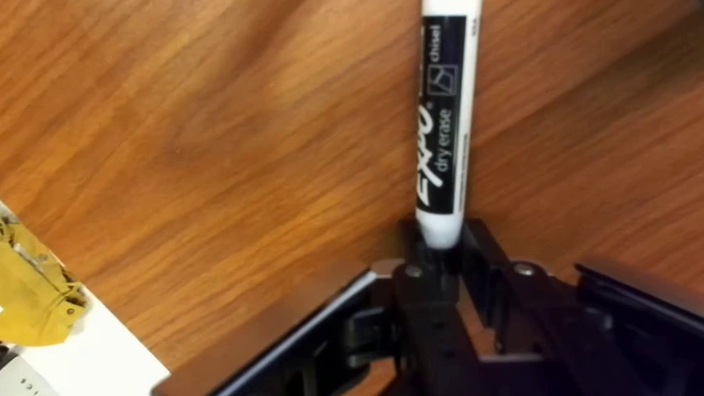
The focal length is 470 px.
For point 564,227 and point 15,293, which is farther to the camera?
point 15,293

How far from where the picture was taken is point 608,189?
0.576ft

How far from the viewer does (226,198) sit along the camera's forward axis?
0.624 ft

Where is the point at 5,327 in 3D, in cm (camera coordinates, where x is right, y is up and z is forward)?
(-76.3, -28.6, 106.3)

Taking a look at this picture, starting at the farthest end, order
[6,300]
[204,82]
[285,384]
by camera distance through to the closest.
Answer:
[6,300]
[204,82]
[285,384]

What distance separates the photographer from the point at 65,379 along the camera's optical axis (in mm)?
1205

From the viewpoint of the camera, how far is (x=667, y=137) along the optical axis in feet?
0.547

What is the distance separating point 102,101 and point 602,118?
185 mm

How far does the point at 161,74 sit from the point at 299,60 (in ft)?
0.169

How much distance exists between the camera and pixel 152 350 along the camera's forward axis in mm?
213

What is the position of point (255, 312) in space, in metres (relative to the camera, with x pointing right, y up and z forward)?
(-0.042, -0.050, 0.206)

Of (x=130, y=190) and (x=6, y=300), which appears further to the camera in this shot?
(x=6, y=300)

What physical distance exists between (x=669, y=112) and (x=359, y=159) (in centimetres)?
11.2

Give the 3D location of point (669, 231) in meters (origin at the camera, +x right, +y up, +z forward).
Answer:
(0.123, -0.013, 0.179)

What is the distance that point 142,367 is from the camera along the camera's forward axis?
117.3 cm

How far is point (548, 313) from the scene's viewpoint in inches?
3.97

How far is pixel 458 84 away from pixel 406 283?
6.7cm

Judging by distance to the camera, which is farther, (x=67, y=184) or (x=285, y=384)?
(x=67, y=184)

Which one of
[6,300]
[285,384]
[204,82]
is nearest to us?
[285,384]

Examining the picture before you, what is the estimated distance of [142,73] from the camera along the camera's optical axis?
0.575ft

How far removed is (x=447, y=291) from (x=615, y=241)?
102 millimetres

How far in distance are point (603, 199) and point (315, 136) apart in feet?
0.370

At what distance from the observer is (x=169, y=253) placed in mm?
201
